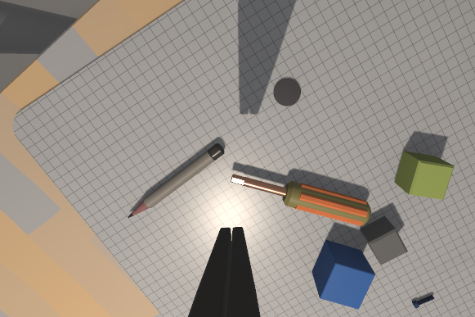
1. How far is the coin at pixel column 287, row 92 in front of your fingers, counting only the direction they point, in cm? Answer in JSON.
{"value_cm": 9.0}
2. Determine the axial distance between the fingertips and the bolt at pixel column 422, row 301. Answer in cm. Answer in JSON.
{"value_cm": 9.2}
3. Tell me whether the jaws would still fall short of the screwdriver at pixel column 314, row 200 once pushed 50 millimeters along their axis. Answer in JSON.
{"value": true}
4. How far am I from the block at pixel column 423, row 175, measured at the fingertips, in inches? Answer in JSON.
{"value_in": 6.1}
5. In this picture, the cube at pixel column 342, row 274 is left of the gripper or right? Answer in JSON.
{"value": "right"}
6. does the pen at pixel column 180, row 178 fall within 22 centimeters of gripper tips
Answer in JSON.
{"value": true}
